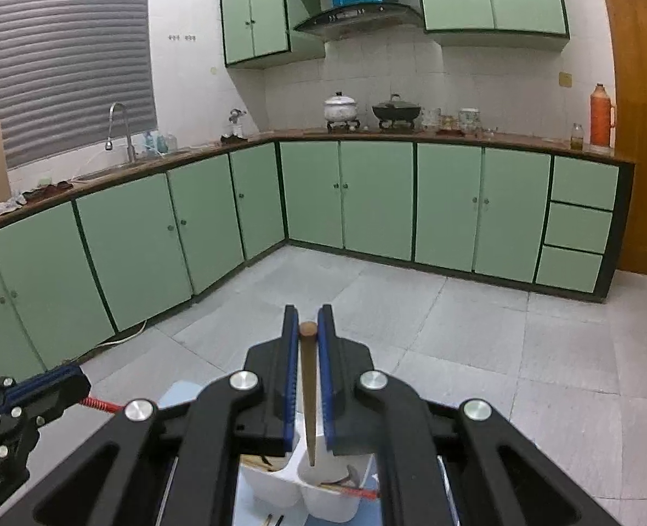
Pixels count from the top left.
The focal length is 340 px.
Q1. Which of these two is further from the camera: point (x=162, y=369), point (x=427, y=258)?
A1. Point (x=427, y=258).

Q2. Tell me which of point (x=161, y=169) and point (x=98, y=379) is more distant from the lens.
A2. Point (x=161, y=169).

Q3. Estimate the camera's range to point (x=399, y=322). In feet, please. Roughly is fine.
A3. 5 feet.

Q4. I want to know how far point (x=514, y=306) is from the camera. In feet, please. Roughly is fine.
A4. 5 feet.

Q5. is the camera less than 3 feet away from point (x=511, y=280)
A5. No.

